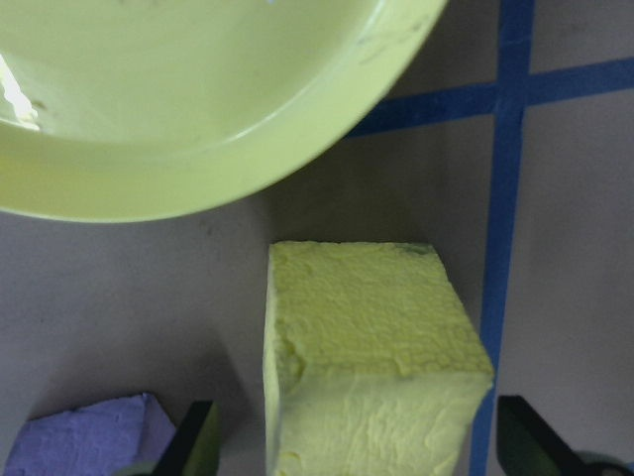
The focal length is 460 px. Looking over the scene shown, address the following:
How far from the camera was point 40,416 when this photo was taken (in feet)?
0.638

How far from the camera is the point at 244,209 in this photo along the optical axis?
6.01 inches

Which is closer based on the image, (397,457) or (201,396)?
(397,457)

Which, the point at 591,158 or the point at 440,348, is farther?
the point at 591,158

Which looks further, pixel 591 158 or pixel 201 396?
pixel 201 396

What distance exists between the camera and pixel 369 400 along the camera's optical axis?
11.9 centimetres

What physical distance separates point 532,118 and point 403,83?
0.148ft

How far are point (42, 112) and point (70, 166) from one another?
0.016 m

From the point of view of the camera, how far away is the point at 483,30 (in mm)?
131

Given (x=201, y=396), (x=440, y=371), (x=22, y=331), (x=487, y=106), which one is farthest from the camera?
(x=201, y=396)

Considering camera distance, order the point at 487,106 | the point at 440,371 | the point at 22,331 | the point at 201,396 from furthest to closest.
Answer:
the point at 201,396
the point at 22,331
the point at 487,106
the point at 440,371

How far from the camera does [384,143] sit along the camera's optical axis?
0.146 m

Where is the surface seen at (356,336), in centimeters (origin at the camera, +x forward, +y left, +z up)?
(12.4, -1.0, -2.7)

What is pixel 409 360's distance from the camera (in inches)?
4.68

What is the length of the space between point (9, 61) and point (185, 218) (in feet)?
0.208

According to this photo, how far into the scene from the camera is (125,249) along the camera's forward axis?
0.512 ft

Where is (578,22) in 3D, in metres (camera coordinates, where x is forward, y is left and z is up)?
(0.132, -0.075, 0.063)

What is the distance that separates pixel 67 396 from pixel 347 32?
178 mm

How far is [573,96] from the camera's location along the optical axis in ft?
0.473

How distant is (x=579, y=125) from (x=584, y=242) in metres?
0.049

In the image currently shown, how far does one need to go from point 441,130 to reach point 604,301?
0.372 ft

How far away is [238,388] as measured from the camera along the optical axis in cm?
19.8

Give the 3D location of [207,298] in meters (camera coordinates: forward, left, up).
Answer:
(0.171, 0.042, -0.023)
